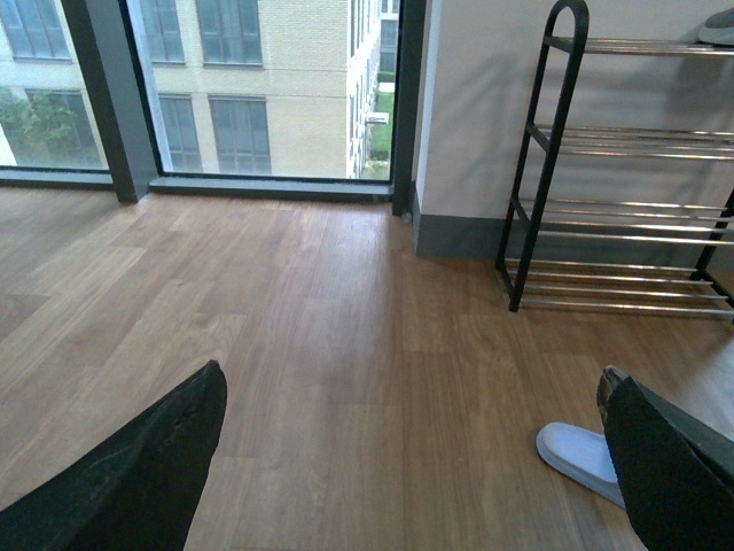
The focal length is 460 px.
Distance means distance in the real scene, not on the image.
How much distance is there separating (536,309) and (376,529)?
594mm

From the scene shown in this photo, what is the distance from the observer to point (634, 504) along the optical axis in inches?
3.41

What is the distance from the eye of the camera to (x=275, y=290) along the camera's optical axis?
104.7 cm

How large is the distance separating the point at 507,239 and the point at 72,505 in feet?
3.736

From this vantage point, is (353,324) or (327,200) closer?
(353,324)

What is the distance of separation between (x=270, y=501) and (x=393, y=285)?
57.7cm

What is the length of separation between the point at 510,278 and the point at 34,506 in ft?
3.559

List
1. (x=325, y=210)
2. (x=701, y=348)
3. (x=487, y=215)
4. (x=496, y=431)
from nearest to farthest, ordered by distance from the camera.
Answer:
(x=496, y=431) → (x=701, y=348) → (x=487, y=215) → (x=325, y=210)

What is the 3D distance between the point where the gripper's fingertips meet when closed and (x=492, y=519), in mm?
593

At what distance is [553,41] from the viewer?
75.3cm

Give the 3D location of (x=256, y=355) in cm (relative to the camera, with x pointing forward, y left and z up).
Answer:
(85.9, 20.6, -13.8)

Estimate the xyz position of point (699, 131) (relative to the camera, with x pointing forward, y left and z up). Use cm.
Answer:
(96.0, -70.5, 31.8)

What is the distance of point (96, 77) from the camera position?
1322 millimetres

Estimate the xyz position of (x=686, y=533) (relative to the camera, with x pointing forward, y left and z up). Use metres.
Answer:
(0.075, -0.053, -0.042)

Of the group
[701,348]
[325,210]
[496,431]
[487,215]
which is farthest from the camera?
[325,210]

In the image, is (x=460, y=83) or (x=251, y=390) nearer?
(x=251, y=390)

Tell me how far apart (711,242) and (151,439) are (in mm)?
1305

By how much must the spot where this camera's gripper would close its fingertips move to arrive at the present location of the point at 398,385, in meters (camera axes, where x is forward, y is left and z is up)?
(0.694, -0.047, -0.158)

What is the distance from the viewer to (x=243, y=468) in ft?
2.150

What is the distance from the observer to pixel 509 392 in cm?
78.3

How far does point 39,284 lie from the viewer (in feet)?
3.510

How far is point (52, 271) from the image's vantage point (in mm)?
1117

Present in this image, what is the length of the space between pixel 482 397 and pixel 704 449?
0.734 m

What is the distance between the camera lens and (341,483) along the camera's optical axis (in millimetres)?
638

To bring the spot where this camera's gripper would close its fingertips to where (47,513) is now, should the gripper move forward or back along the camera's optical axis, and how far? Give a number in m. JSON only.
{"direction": "back", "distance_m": 0.042}

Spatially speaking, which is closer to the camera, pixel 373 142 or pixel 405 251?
pixel 405 251

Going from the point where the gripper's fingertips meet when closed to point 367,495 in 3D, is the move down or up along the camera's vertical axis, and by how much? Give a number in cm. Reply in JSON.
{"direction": "down", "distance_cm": 27.1}
